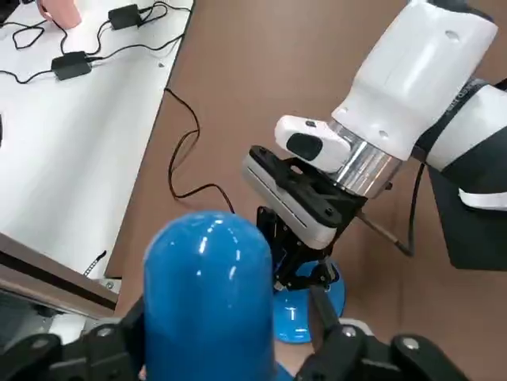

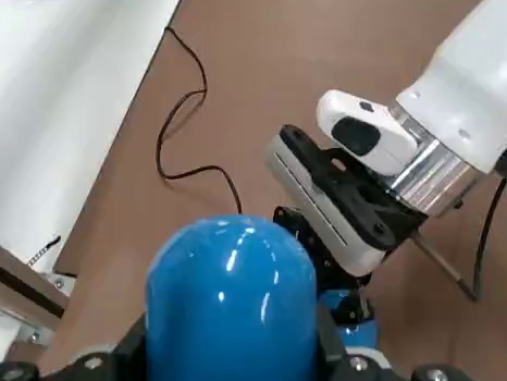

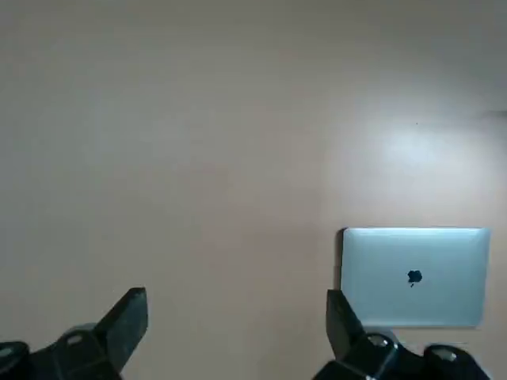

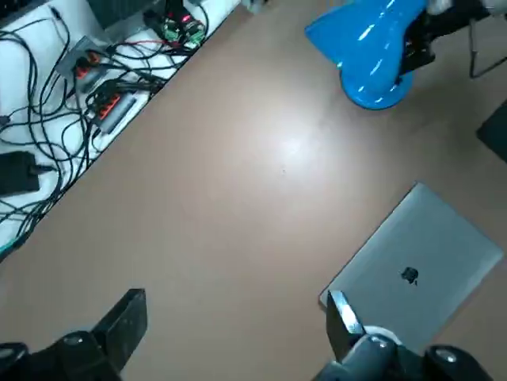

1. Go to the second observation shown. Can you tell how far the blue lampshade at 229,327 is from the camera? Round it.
11 cm
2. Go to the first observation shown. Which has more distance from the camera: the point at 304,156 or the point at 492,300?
the point at 492,300
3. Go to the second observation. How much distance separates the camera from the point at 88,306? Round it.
46 cm
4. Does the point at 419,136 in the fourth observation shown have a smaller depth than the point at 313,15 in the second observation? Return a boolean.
true
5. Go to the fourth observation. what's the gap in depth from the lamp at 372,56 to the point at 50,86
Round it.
33 cm
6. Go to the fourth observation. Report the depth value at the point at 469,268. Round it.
58 cm
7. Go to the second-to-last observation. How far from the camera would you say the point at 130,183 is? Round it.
61 cm
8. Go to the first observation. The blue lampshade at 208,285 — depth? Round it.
11 cm
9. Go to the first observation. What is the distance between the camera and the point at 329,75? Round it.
67 cm
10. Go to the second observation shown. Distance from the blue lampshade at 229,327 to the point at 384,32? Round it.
68 cm
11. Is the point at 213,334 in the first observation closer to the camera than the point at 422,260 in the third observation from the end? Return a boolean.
true
